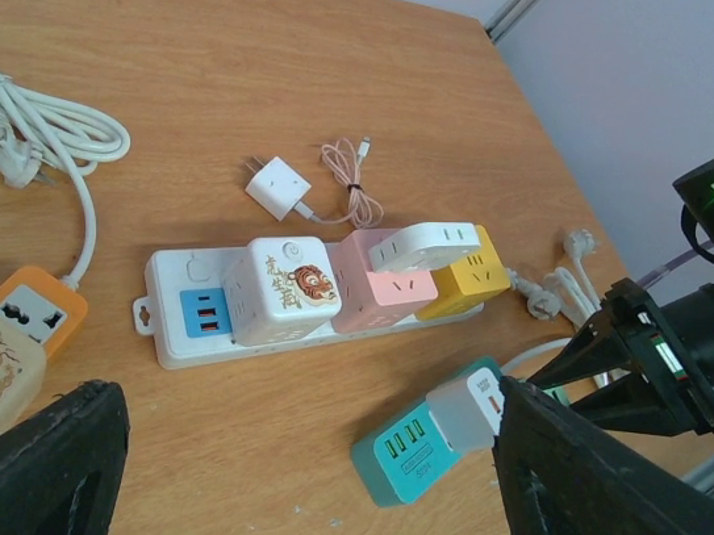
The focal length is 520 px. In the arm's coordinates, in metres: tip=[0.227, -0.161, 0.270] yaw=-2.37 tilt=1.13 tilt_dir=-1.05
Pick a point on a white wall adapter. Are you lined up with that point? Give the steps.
White wall adapter: at (429, 245)
Spot straight below the gripper: (91, 522)
Error right in the image ≈ 0.142 m
Error up in the image ≈ 0.147 m
Image right, in the arm's axes = (cos(yaw), sin(yaw)) = (cos(-2.37), sin(-2.37)) = (-0.717, -0.697)
Image up, in the arm's axes = (-sin(yaw), cos(yaw)) = (0.697, -0.717)
Move = error right × image right + error up × image up = 0.142 × (-0.717, -0.697) + 0.147 × (0.697, -0.717) = (0.001, -0.204) m
Target = tip + move = (0.227, -0.161) + (0.001, -0.204) = (0.228, -0.365) m
Distance to move = √(0.001² + (-0.204)²) = 0.204 m
Lined up (within 0.02 m)? 0.204 ≥ 0.02, so no
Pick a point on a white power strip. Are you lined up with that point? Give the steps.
White power strip: at (174, 271)
Spot straight below the gripper: (91, 522)
Error right in the image ≈ 0.014 m
Error up in the image ≈ 0.151 m
Image right, in the arm's axes = (cos(yaw), sin(yaw)) = (cos(-2.37), sin(-2.37)) = (-0.717, -0.697)
Image up, in the arm's axes = (-sin(yaw), cos(yaw)) = (0.697, -0.717)
Move = error right × image right + error up × image up = 0.014 × (-0.717, -0.697) + 0.151 × (0.697, -0.717) = (0.095, -0.118) m
Target = tip + move = (0.227, -0.161) + (0.095, -0.118) = (0.322, -0.279) m
Distance to move = √(0.095² + (-0.118)²) = 0.151 m
Lined up (within 0.02 m)? 0.151 ≥ 0.02, so no
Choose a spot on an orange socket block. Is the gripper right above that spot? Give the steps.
Orange socket block: at (45, 310)
Spot straight below the gripper: (91, 522)
Error right in the image ≈ -0.057 m
Error up in the image ≈ 0.104 m
Image right, in the arm's axes = (cos(yaw), sin(yaw)) = (cos(-2.37), sin(-2.37)) = (-0.717, -0.697)
Image up, in the arm's axes = (-sin(yaw), cos(yaw)) = (0.697, -0.717)
Move = error right × image right + error up × image up = -0.057 × (-0.717, -0.697) + 0.104 × (0.697, -0.717) = (0.113, -0.035) m
Target = tip + move = (0.227, -0.161) + (0.113, -0.035) = (0.340, -0.196) m
Distance to move = √(0.113² + (-0.035)²) = 0.118 m
Lined up (within 0.02 m)? 0.118 ≥ 0.02, so no
